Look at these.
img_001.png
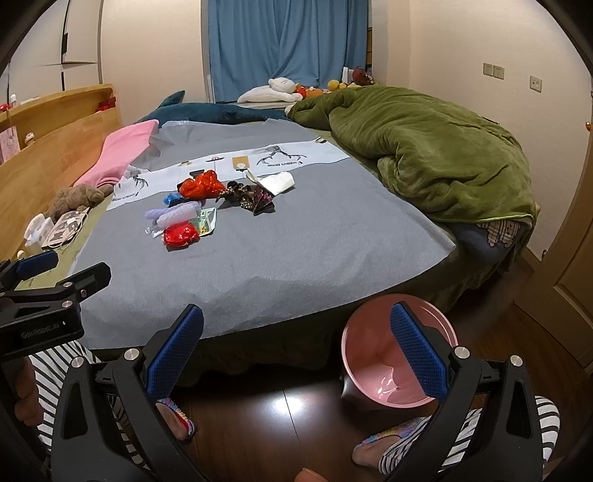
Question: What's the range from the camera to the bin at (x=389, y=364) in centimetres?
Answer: Approximately 53.0 cm

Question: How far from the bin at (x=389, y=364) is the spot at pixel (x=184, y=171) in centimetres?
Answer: Approximately 92.4 cm

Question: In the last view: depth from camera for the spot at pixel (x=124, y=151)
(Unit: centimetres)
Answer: Approximately 84.9 cm

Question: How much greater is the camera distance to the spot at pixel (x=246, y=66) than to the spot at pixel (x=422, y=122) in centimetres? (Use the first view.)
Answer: Approximately 113.5 cm

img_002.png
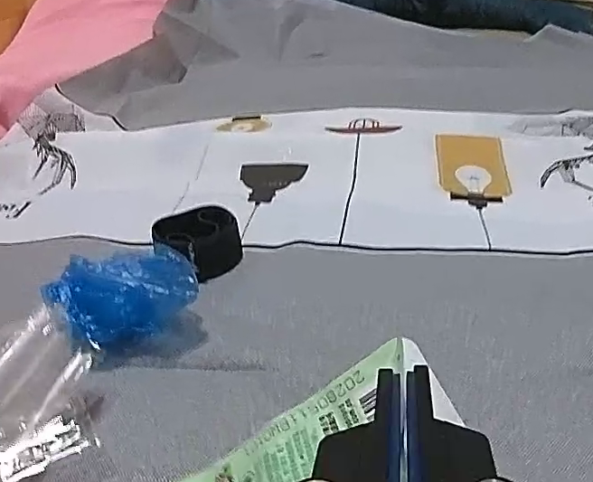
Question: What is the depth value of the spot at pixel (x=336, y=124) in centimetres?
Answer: Approximately 57.6 cm

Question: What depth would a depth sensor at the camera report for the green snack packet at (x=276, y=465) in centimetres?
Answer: Approximately 14.6 cm

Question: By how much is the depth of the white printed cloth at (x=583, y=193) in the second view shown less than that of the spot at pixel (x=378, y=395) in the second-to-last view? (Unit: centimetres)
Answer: 9.5 cm

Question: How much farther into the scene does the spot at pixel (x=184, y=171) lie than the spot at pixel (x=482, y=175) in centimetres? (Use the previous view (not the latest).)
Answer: Approximately 35.4 cm

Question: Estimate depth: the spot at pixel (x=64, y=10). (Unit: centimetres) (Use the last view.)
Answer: Approximately 96.2 cm

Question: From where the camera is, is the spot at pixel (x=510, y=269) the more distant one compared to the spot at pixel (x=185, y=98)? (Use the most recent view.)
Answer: Nope

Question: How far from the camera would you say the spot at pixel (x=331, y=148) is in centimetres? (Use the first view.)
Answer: Approximately 85.0 cm

